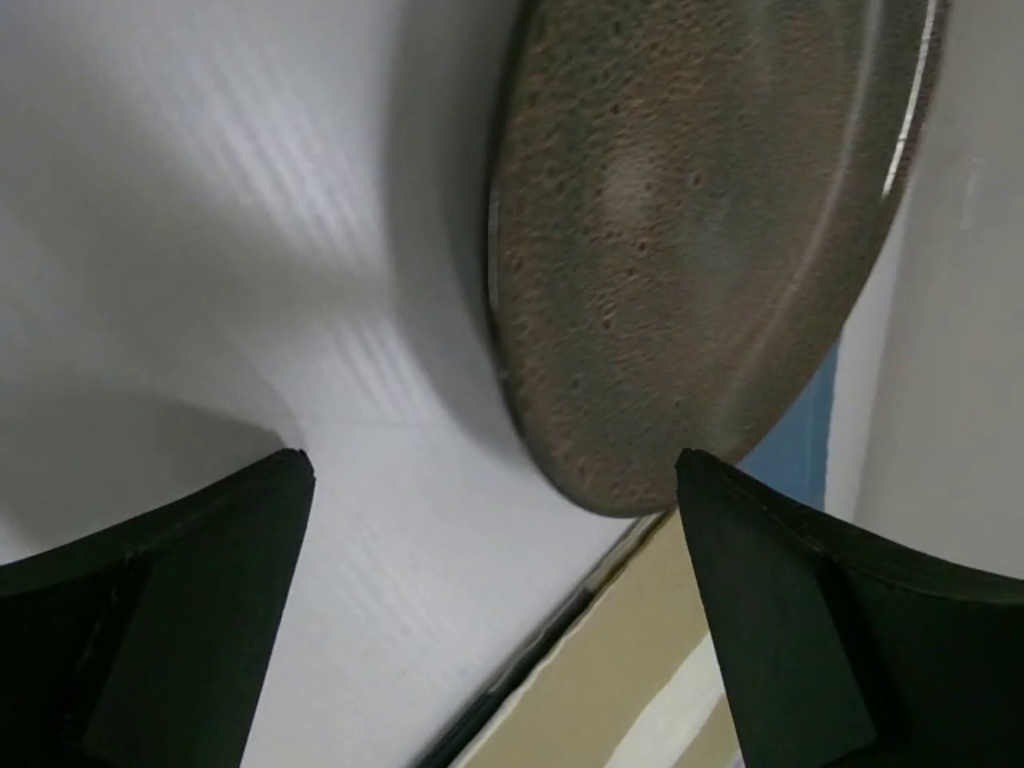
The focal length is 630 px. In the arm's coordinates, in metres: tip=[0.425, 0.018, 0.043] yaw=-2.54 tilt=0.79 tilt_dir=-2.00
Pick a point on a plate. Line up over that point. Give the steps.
Plate: at (688, 240)
Going straight down, the gripper lands at: (418, 410)
Gap right in the image ≈ 0.106 m
Gap up in the image ≈ 0.027 m
Image right, in the arm's axes = (cos(yaw), sin(yaw)) = (cos(-2.54), sin(-2.54)) = (-0.824, -0.566)
Image up, in the arm's axes = (-sin(yaw), cos(yaw)) = (0.566, -0.824)
Move = gap right * image right + gap up * image up = 0.106 * (-0.824, -0.566) + 0.027 * (0.566, -0.824) = (-0.072, -0.082) m
Target = tip + move = (0.425, 0.018) + (-0.072, -0.082) = (0.353, -0.064) m
Distance to move = sqrt((-0.072)^2 + (-0.082)^2) = 0.109 m
Lined up before the move (within 0.02 m)? 0.109 >= 0.02, so no
